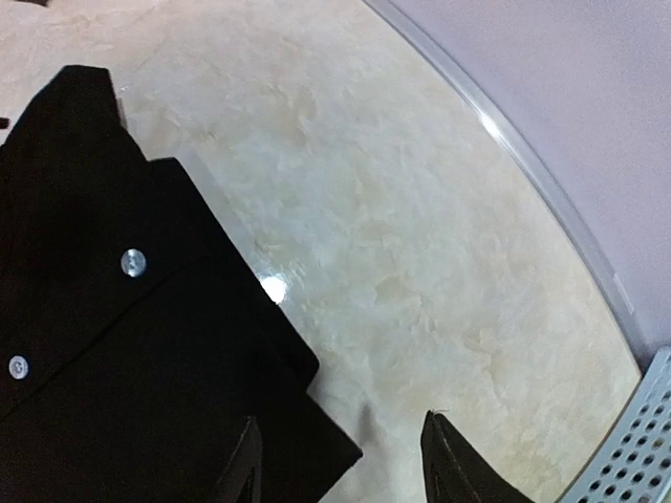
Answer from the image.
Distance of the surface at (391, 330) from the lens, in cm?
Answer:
Maybe 20 cm.
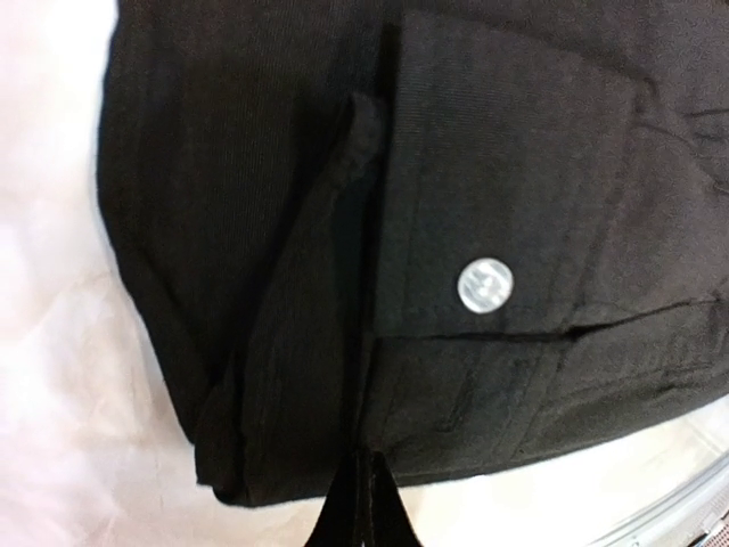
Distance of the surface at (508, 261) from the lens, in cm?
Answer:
Maybe 9 cm.
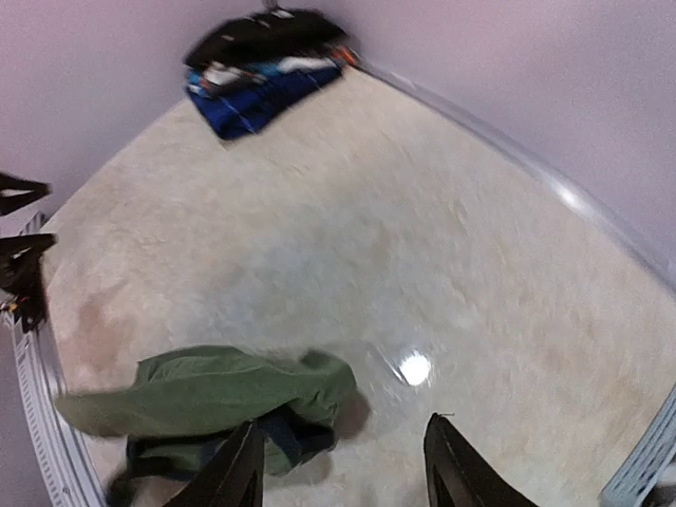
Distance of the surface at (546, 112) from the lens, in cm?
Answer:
Maybe 37 cm.
